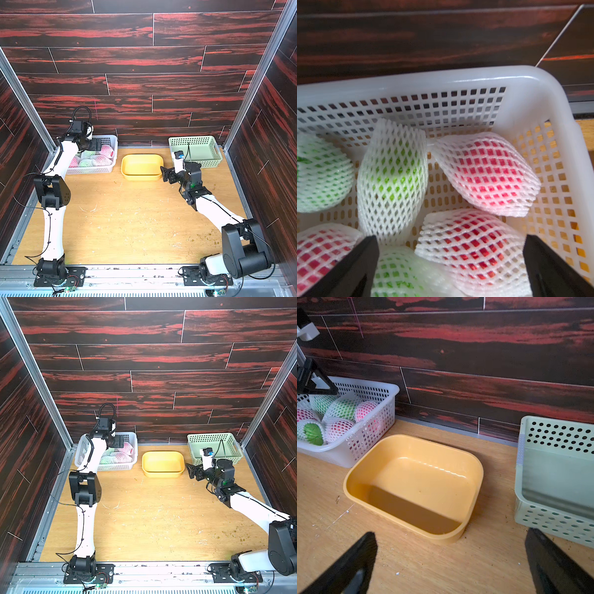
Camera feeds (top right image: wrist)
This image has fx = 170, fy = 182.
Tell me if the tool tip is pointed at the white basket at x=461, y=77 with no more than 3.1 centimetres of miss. no
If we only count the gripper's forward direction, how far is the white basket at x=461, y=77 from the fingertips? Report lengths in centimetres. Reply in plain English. The remaining forward travel before the fingers are even with the white basket at x=461, y=77 is 11 centimetres.
